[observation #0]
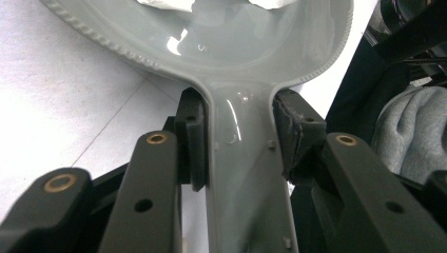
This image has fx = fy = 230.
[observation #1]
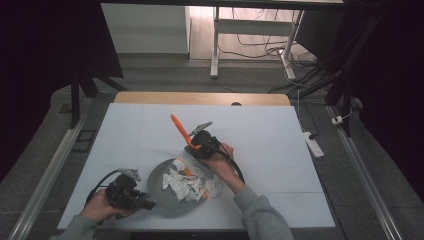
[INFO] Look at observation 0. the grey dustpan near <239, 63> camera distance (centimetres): 13.3
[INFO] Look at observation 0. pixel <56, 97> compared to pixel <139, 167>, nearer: pixel <139, 167>
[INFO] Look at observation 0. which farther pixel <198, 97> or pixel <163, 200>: pixel <198, 97>
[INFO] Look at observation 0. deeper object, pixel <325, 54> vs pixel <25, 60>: pixel <325, 54>
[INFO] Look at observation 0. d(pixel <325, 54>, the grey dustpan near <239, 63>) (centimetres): 5.3
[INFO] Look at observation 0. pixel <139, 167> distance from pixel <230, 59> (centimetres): 8.7
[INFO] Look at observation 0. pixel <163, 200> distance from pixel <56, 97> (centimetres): 8.1
